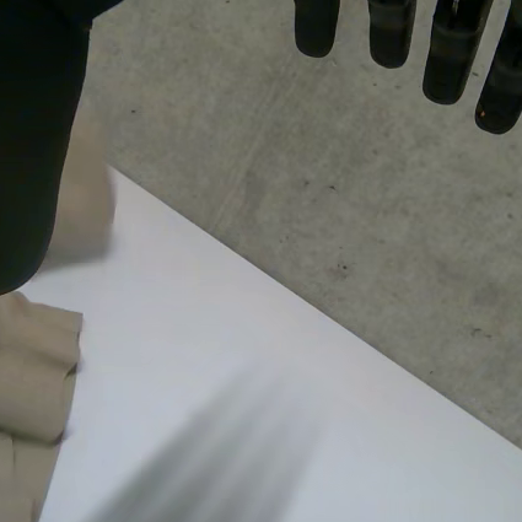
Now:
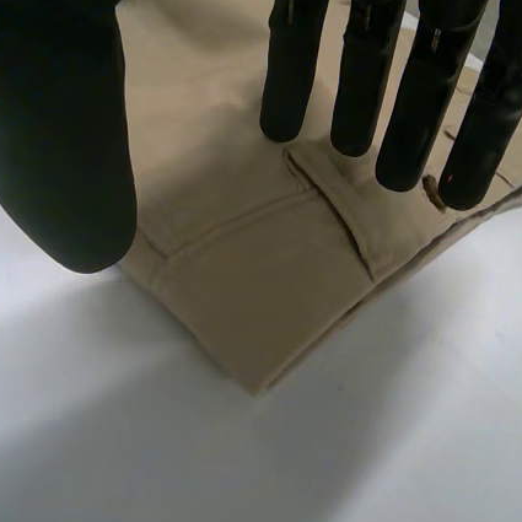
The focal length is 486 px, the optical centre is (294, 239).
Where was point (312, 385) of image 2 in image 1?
out of view
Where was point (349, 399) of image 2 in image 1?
out of view
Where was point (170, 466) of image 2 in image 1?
out of view
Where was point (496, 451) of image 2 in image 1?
out of view
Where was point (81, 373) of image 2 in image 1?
out of view
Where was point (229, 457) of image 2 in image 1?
out of view
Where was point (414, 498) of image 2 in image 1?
out of view
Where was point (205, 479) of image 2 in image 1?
out of view
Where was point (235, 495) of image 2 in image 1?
out of view
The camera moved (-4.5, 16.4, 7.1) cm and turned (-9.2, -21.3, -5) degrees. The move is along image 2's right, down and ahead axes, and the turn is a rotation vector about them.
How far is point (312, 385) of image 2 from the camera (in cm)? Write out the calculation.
Same point in image 1: out of view, so can't triangulate
Depth by eye: about 13.8 cm
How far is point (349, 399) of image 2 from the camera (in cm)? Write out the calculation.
Same point in image 1: out of view, so can't triangulate
Depth by eye: about 13.8 cm
